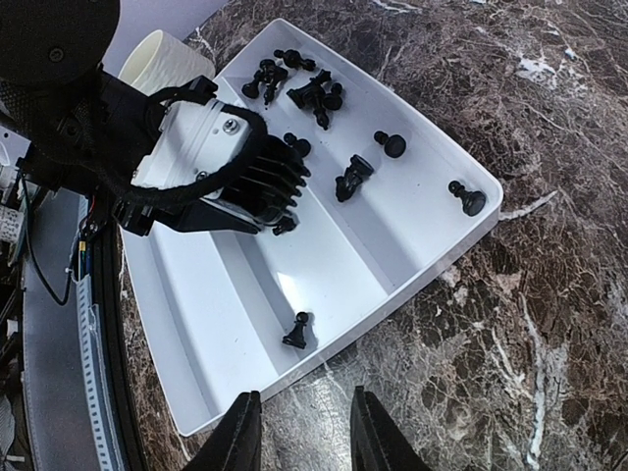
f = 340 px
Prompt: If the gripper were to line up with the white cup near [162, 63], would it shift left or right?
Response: left

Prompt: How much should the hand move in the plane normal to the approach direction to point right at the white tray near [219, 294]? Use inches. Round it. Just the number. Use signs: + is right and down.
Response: (-3, 3)

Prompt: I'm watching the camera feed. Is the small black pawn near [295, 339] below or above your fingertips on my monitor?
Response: above

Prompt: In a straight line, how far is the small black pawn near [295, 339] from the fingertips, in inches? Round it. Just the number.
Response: 5

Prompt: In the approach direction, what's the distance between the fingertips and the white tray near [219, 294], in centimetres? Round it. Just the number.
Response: 16

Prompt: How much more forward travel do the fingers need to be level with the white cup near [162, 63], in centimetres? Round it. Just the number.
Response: 28

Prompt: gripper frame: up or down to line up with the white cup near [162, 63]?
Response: up

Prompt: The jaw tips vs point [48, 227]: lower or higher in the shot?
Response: lower

